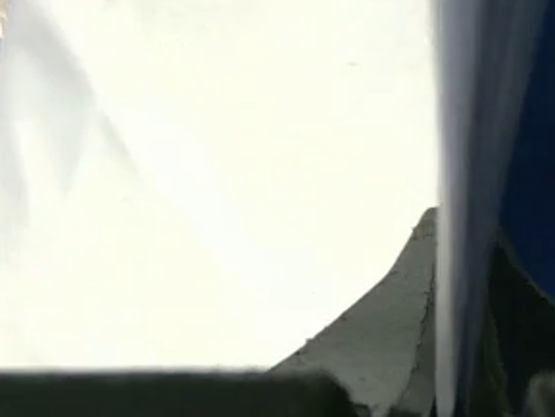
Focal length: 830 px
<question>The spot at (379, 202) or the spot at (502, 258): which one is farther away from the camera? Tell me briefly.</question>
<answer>It would be the spot at (379, 202).</answer>
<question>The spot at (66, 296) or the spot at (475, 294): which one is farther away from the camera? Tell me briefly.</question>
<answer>It would be the spot at (66, 296).</answer>
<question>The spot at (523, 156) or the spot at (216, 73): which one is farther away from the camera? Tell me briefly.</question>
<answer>It would be the spot at (216, 73).</answer>
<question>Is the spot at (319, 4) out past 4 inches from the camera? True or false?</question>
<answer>True.</answer>
